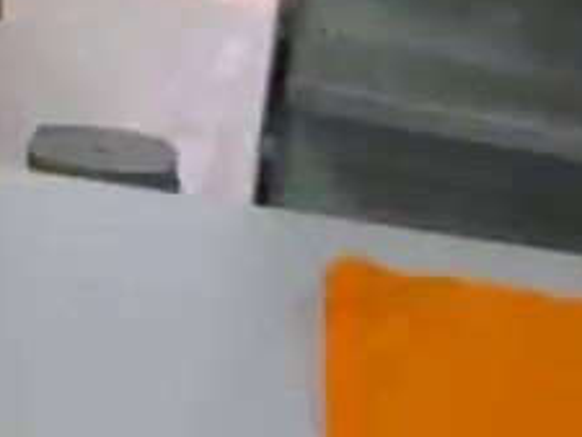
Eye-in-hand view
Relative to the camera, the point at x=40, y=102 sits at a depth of 1.83 m.
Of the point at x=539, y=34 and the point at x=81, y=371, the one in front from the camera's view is the point at x=81, y=371.
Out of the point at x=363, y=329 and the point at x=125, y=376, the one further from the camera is the point at x=363, y=329.
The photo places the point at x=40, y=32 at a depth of 1.79 m.
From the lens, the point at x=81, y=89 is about 1.82 m away.
